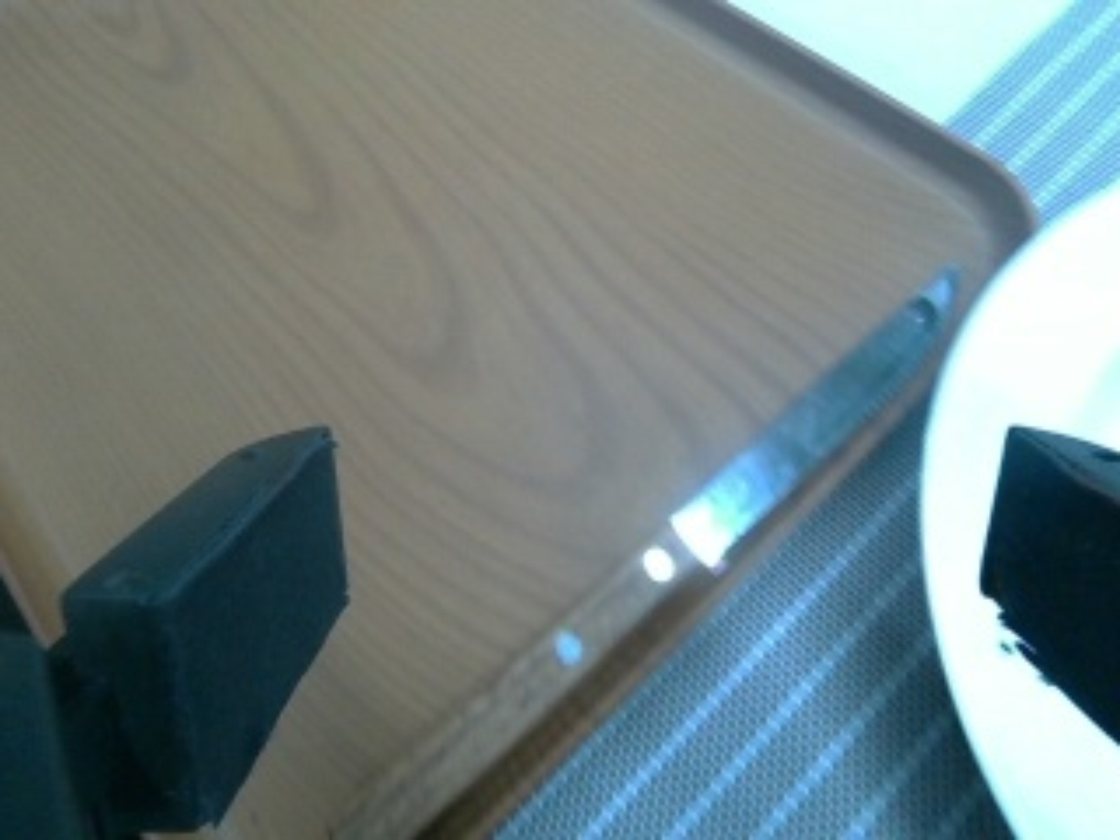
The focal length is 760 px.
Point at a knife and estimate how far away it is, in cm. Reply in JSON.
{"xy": [866, 379], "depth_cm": 19.8}
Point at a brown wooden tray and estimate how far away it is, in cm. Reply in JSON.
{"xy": [505, 236], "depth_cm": 23.0}
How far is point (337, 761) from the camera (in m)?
0.17
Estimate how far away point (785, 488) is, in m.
0.19
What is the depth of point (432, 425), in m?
0.20
